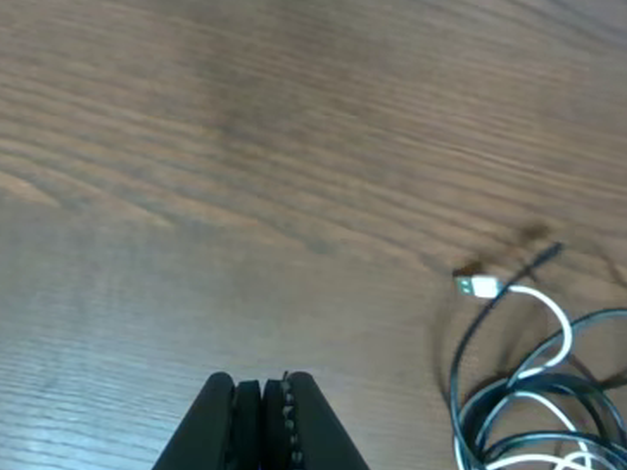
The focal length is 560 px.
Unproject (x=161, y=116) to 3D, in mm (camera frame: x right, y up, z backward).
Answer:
(-101, 78, -360)

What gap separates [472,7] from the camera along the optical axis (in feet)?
1.387

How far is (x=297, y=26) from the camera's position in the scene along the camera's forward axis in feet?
1.272

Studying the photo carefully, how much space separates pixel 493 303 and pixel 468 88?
15.5 cm

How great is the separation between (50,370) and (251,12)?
0.269 metres

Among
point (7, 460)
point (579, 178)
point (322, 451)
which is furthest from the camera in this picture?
point (579, 178)

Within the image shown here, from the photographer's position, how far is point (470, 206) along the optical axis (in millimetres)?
409

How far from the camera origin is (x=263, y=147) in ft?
1.231

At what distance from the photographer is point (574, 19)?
1.456ft

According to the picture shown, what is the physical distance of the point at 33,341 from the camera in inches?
13.03

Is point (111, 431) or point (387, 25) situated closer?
point (111, 431)

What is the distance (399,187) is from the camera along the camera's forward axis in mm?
397

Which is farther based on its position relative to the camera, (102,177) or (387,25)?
(387,25)

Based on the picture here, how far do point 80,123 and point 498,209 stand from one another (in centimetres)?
29.4

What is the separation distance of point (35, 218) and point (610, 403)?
413mm

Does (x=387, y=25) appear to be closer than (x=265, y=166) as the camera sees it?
No

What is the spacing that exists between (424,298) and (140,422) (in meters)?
0.203

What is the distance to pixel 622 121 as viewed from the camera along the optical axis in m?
0.446

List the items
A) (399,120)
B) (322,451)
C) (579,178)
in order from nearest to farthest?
(322,451)
(399,120)
(579,178)

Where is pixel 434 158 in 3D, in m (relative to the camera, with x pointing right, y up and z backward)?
(0.085, 0.055, -0.405)

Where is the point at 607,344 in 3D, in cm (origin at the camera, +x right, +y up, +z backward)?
(21.0, -7.8, -42.8)

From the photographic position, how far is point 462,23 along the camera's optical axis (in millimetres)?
420

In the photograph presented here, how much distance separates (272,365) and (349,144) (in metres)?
0.158
